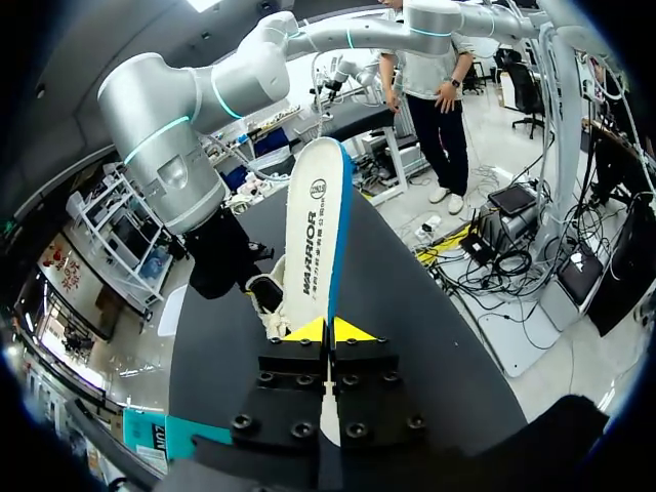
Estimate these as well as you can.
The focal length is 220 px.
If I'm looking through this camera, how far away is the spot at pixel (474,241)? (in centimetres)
About 103 cm.
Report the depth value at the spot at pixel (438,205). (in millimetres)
About 1507 mm.
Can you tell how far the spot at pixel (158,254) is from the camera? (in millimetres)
About 2545 mm.
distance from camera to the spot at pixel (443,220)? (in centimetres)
About 139 cm.
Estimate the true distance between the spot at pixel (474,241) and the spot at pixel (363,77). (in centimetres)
About 126 cm.
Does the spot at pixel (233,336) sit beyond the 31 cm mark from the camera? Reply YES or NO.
YES.
